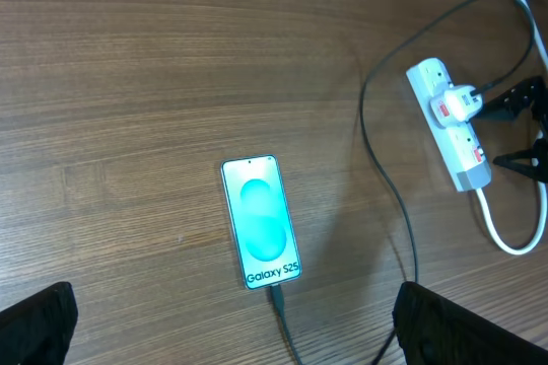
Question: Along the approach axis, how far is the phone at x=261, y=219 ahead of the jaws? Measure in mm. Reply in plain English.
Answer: Along the tool axis, the phone at x=261, y=219 sits beyond the tool tip by 250 mm.

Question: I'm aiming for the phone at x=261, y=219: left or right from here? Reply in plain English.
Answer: To grasp the phone at x=261, y=219, the jaws have to slide right.

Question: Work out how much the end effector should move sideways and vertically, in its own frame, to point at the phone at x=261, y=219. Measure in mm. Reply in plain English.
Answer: The in-plane displacement from the gripper axis to the phone at x=261, y=219 amounts to 27 mm to the right and 132 mm down.

